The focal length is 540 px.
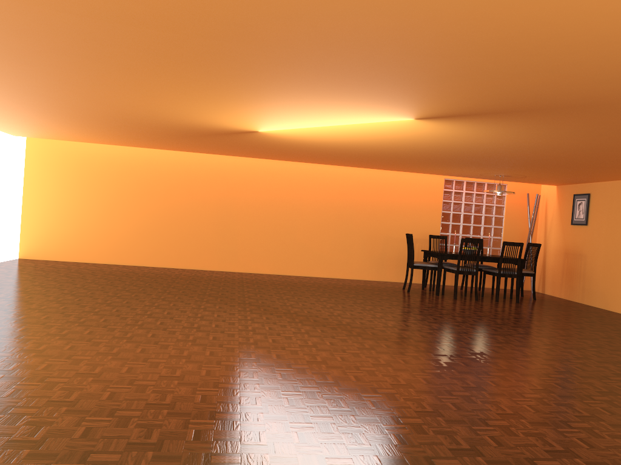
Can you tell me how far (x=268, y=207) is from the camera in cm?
825

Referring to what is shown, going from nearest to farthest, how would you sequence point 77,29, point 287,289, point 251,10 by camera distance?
point 251,10 < point 77,29 < point 287,289

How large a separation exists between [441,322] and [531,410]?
242 centimetres

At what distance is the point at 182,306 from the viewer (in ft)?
16.2

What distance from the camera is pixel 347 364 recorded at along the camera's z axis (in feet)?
11.1

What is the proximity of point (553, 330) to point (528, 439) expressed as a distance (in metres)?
3.18

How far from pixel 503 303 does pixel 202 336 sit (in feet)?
14.8

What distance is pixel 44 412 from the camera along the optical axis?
2.24 meters

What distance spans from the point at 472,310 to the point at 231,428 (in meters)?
4.46

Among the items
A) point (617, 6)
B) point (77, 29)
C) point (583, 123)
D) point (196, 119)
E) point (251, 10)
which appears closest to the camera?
point (617, 6)

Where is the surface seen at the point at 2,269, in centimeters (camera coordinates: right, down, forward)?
(-371, 45, 647)

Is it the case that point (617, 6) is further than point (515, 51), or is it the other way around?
point (515, 51)

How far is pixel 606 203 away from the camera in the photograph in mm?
7262

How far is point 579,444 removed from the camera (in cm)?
234

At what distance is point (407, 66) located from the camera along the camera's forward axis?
2.77 metres

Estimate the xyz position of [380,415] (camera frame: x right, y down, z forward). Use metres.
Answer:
(0.33, 0.86, 2.51)

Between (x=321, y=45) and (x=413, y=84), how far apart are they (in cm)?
79

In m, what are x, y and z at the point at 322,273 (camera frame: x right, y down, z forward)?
(0.19, 0.65, 8.40)

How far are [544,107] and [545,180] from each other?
4.78 metres

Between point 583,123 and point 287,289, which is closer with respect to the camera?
point 583,123

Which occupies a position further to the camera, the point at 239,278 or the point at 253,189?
the point at 253,189

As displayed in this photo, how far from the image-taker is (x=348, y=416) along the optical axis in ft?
8.11

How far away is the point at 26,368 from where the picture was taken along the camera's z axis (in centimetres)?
280
